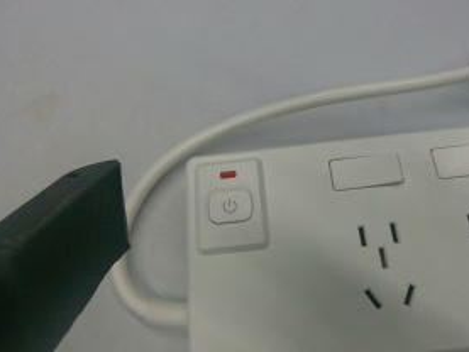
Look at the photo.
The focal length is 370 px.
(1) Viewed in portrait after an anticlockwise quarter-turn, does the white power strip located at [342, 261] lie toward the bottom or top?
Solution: top
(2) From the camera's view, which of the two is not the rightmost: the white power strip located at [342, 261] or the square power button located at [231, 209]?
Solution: the square power button
